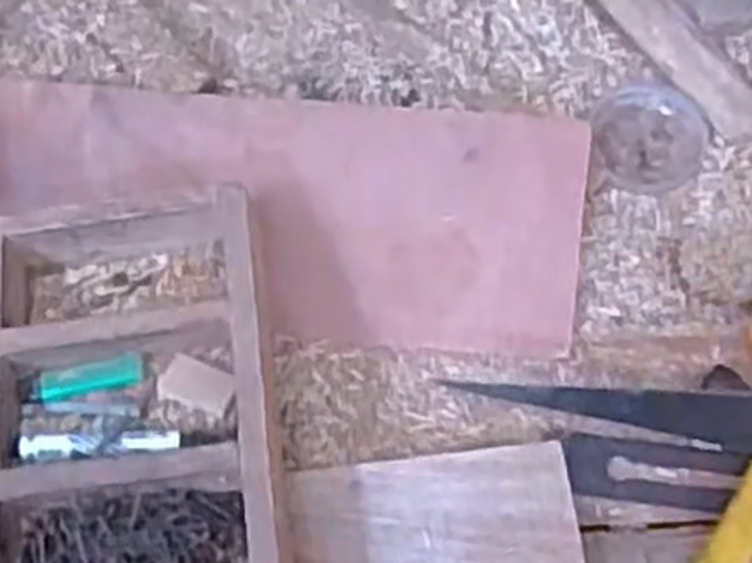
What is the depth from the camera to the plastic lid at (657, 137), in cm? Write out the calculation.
Opposite edges: (592, 137), (710, 137)
True size across the line of sight ≈ 9.2 cm
Size in the image = 710 − 592 = 118 px
Focal length ≈ 1110 px
Distance = focal length × true size / size in the image = 1110 × 9.2 / 118 = 86.5 cm
